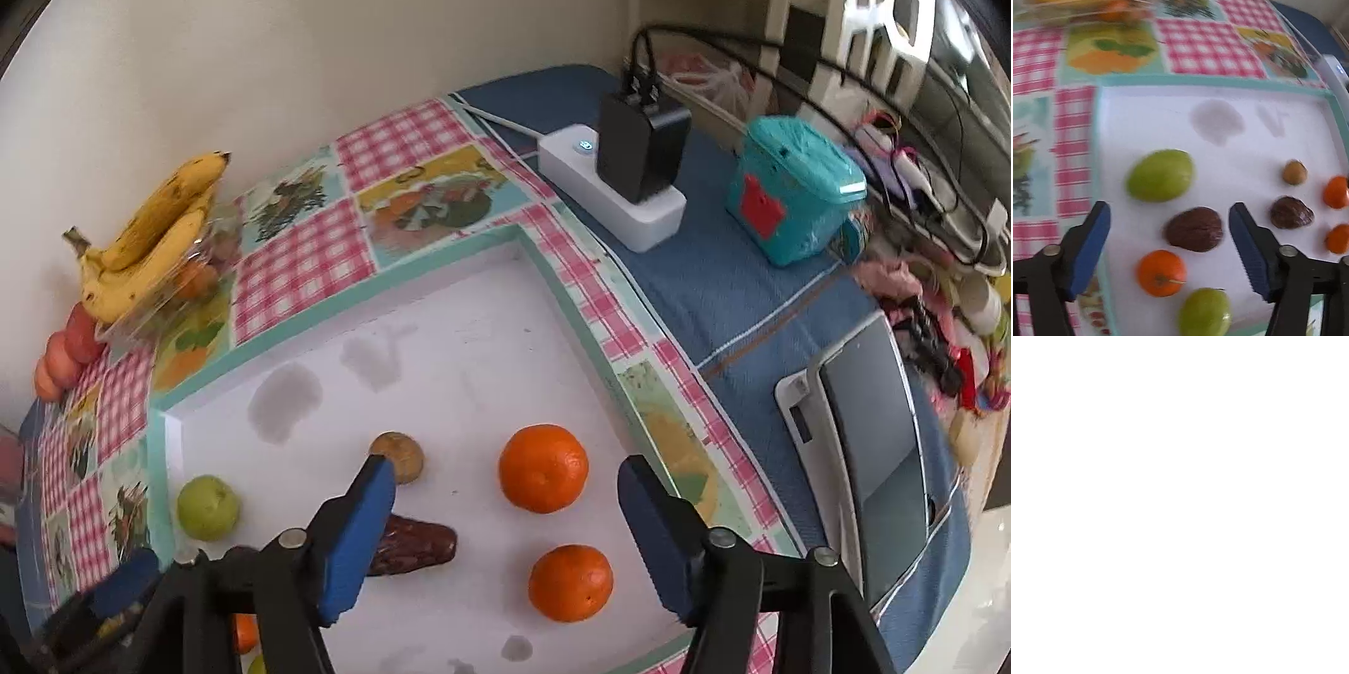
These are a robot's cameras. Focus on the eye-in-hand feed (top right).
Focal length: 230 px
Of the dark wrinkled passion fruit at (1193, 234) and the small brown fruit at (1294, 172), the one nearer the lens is the dark wrinkled passion fruit.
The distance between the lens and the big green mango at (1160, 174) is 0.155 metres.
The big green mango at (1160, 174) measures 0.051 metres across.
